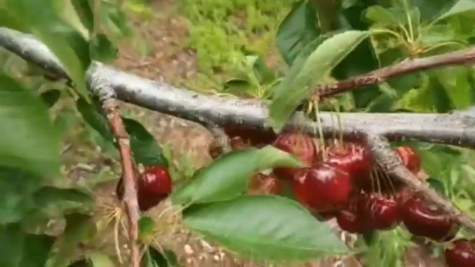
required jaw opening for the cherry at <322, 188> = 0.03 meters.
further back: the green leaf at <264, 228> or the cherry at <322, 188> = The cherry.
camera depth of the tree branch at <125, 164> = 0.42 meters.
